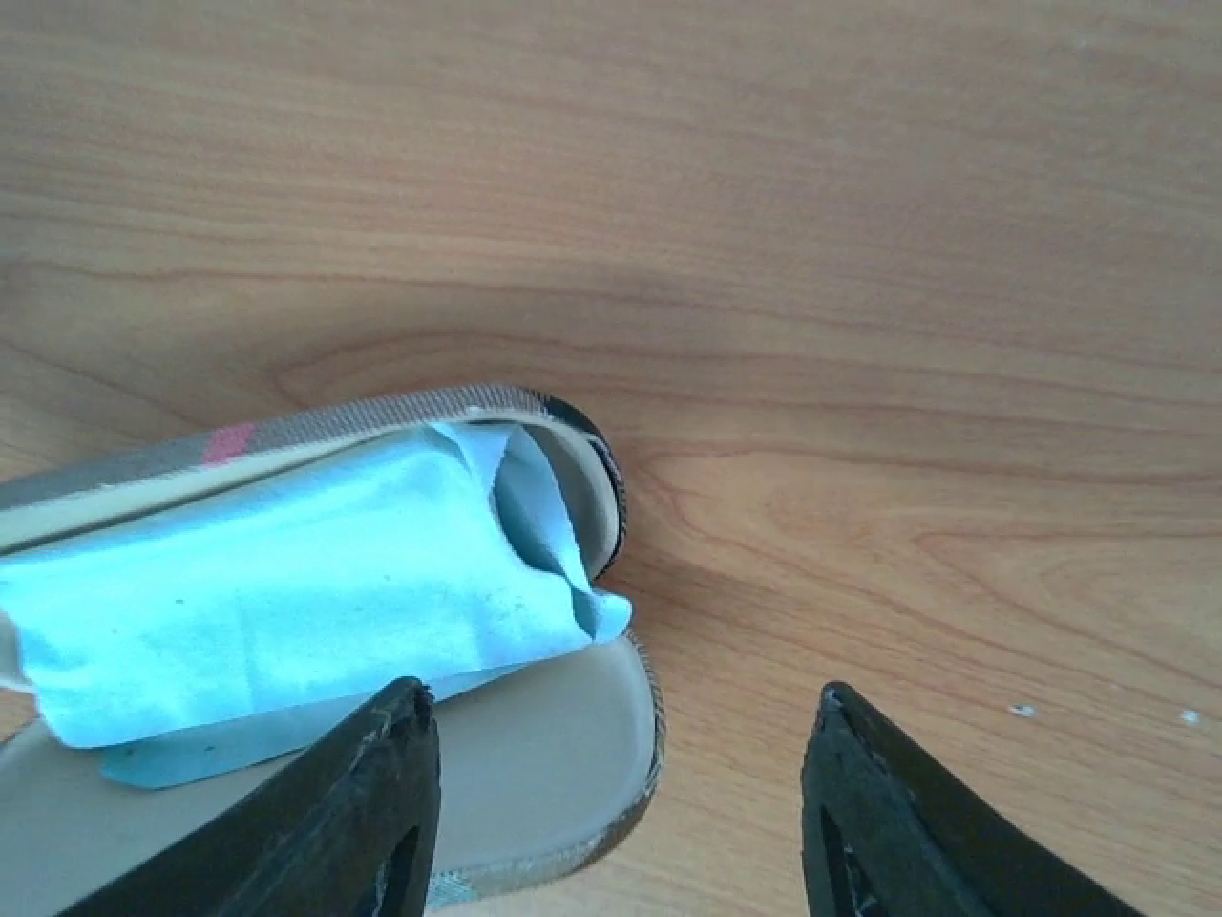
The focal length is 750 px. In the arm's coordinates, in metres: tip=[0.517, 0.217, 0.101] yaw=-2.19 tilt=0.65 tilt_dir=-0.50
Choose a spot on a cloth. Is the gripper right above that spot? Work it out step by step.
Cloth: at (201, 635)
Where the gripper would land: (653, 654)
Gap right in the picture ≈ -0.106 m
Gap up in the picture ≈ 0.004 m
Picture right, in the arm's axes = (cos(yaw), sin(yaw)) = (cos(-2.19), sin(-2.19)) = (-0.580, -0.814)
Picture up, in the arm's axes = (-sin(yaw), cos(yaw)) = (0.814, -0.580)
Move = gap right · picture right + gap up · picture up = -0.106 · (-0.580, -0.814) + 0.004 · (0.814, -0.580) = (0.065, 0.084) m
Goal = tip + move = (0.517, 0.217) + (0.065, 0.084) = (0.582, 0.301) m
Length of the move = √(0.065² + 0.084²) = 0.106 m
Lined up (within 0.02 m)? 0.106 ≥ 0.02, so no
